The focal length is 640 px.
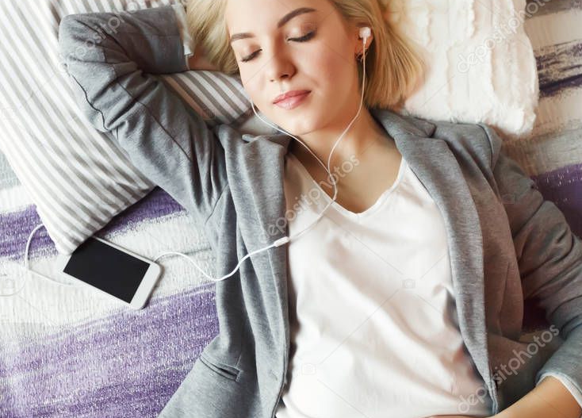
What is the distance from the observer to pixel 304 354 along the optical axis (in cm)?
113

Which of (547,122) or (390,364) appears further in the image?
(547,122)

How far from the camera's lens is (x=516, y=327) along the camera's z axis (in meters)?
1.24

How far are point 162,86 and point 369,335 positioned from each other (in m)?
0.60

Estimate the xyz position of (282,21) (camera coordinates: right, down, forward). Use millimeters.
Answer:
(-15, -329, 1143)

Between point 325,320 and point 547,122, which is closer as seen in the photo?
point 325,320

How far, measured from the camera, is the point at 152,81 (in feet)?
3.96

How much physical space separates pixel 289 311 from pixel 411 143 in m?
0.40

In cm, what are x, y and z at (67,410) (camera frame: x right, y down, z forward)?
(-44, 40, 124)

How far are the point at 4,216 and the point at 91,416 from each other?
17.8 inches

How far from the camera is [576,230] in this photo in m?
1.31

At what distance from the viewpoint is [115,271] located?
4.23 feet

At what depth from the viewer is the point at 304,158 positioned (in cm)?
129

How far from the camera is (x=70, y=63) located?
1.18m

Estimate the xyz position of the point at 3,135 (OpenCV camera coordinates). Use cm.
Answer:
(-56, -14, 124)

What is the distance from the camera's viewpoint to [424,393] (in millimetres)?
1088

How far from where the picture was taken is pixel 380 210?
118 cm

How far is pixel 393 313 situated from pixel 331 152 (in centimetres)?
34

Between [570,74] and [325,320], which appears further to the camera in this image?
[570,74]

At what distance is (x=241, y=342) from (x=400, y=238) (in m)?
0.35

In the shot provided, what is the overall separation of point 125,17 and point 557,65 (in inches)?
35.2
